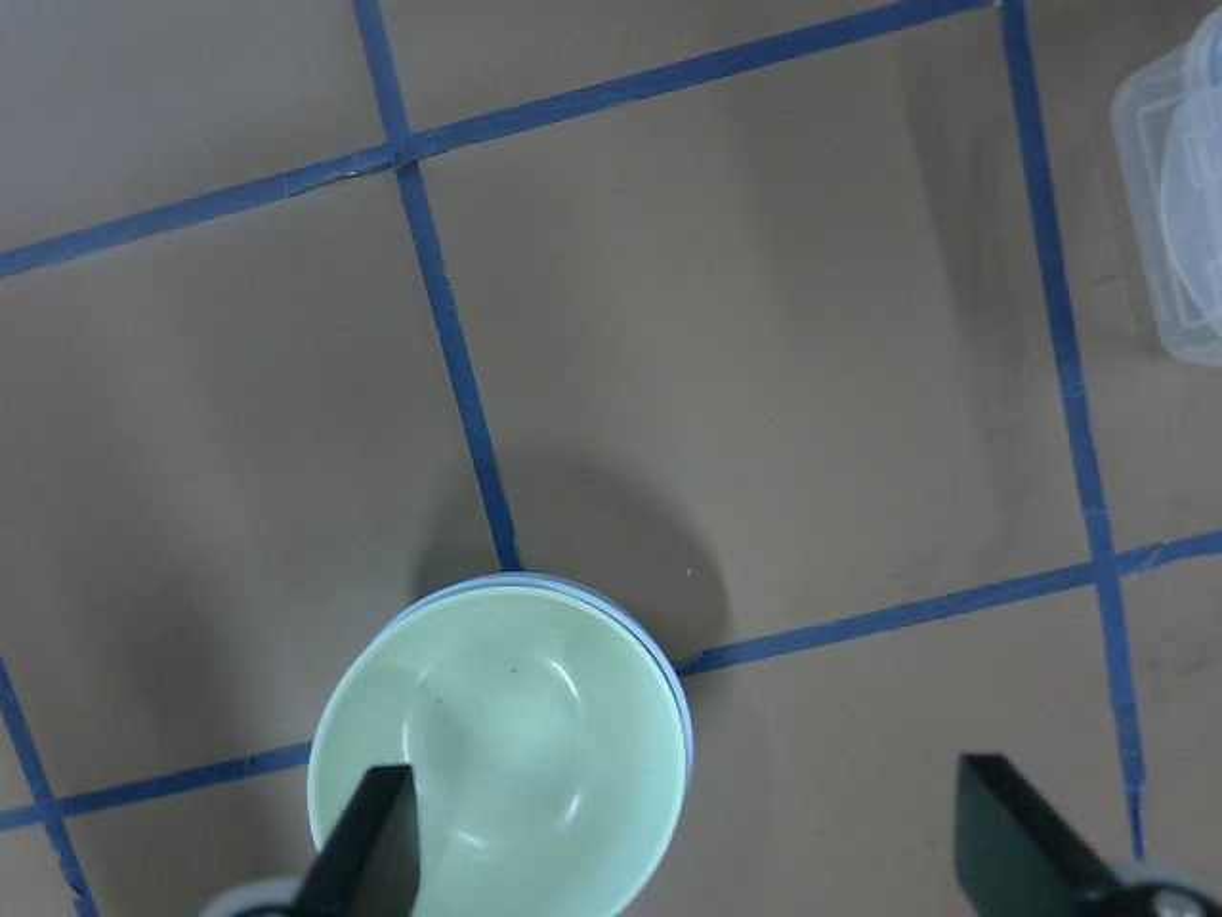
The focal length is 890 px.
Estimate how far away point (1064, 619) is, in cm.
38.3
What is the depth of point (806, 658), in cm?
38.9
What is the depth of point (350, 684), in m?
0.328
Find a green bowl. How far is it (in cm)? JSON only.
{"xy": [531, 707], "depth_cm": 38.2}
